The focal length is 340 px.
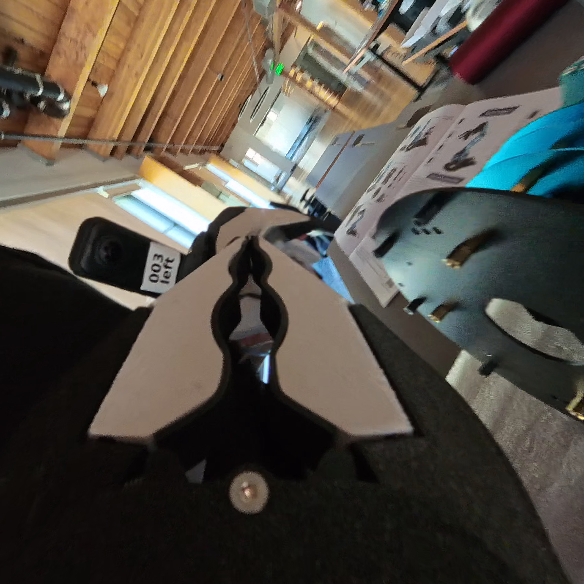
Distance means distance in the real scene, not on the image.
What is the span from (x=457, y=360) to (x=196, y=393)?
267 millimetres

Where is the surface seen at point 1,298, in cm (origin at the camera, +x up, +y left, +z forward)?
(-0.5, 24.2, 25.5)

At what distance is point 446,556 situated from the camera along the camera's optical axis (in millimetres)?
50

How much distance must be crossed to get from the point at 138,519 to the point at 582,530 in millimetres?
213

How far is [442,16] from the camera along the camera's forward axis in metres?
2.567

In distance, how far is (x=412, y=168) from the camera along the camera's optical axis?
580 millimetres

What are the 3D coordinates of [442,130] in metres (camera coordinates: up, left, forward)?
(0.257, -0.230, 0.557)

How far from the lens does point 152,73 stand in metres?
4.251

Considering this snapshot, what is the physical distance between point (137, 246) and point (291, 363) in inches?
8.40

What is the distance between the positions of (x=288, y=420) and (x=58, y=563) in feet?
0.139

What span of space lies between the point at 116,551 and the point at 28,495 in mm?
20

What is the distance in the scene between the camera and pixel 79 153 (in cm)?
382.6

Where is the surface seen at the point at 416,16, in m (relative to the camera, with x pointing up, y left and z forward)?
(2.719, -1.186, 3.370)

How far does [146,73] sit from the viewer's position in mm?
4223

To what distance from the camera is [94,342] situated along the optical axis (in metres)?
0.276

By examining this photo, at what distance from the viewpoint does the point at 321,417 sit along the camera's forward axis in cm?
6.9

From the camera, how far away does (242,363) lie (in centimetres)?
27.0
